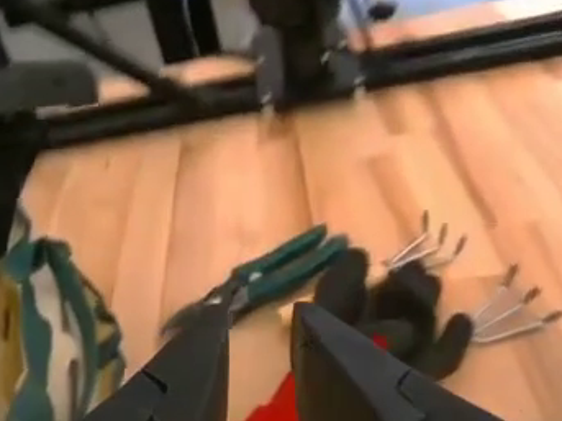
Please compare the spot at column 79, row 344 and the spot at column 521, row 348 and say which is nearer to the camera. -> the spot at column 79, row 344
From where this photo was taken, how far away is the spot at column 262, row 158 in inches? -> approximately 23.2 in
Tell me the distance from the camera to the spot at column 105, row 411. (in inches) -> approximately 2.3 in
